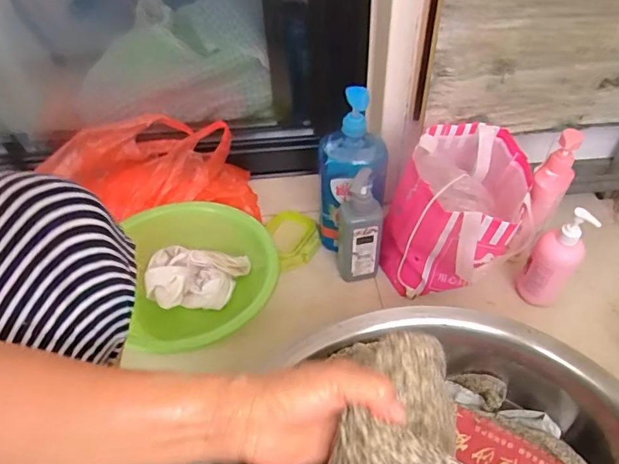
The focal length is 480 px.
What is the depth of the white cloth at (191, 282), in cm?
76.9
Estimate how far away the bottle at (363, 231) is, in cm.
77.9
